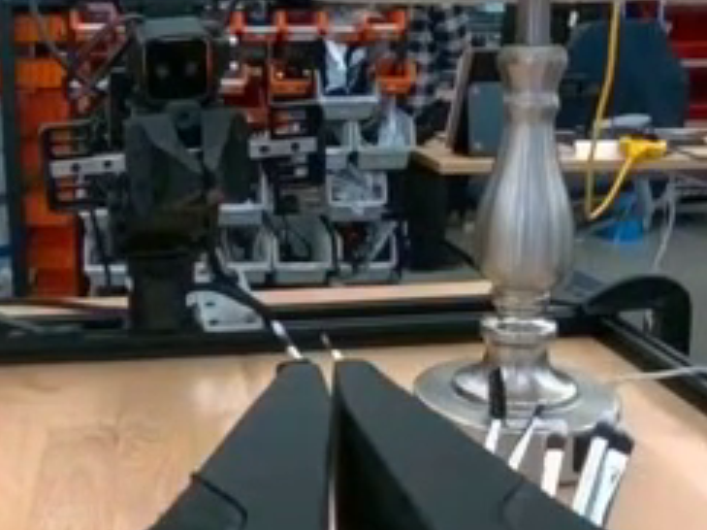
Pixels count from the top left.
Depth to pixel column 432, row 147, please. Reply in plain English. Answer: About 8.0 feet.
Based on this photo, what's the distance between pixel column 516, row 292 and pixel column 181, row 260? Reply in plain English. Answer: Somewhere around 0.9 feet.
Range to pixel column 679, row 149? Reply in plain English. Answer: Roughly 8.4 feet.
